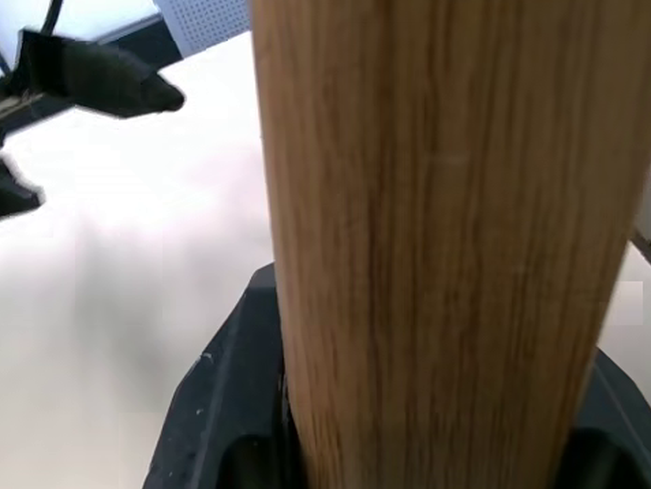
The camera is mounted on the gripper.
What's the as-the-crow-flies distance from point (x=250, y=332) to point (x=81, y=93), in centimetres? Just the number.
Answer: 18.9
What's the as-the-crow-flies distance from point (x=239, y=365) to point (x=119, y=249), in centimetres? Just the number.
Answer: 33.1
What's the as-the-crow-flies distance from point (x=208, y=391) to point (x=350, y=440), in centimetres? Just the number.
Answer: 1.7
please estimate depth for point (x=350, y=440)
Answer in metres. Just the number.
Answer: 0.058
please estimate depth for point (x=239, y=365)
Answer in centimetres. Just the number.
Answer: 6.5
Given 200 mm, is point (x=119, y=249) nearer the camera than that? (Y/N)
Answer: N
